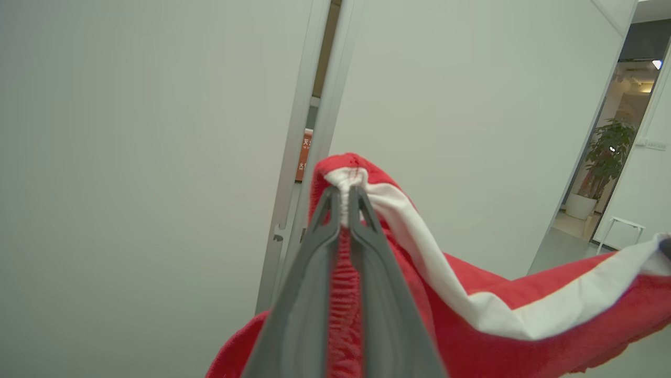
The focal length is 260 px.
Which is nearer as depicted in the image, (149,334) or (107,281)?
(107,281)

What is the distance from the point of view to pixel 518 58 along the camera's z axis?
62.8 centimetres

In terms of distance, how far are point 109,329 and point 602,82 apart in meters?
1.492

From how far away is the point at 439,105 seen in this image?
1.882 feet

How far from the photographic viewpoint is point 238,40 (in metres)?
0.393

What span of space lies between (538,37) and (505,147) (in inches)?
11.46

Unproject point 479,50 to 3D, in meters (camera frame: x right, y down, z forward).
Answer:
(0.329, -0.296, 0.574)

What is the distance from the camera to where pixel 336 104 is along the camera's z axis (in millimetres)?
484

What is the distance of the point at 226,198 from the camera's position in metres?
0.461

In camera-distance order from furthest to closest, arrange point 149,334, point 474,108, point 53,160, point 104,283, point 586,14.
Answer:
point 586,14
point 474,108
point 149,334
point 104,283
point 53,160

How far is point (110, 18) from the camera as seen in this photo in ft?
1.077

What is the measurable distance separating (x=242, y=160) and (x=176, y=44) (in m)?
0.197

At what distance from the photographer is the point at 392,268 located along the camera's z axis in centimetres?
6.7

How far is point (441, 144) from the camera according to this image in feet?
2.004

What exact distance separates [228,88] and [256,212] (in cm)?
22.6

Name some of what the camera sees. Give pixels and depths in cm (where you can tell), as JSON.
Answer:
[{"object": "metal post", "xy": [318, 133], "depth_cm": 48.9}, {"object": "plant", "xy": [603, 158]}, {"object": "garment", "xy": [498, 294]}]

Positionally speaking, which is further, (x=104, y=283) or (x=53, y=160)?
(x=104, y=283)

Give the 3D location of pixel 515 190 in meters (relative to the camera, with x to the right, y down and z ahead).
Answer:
(0.556, 0.033, 0.777)
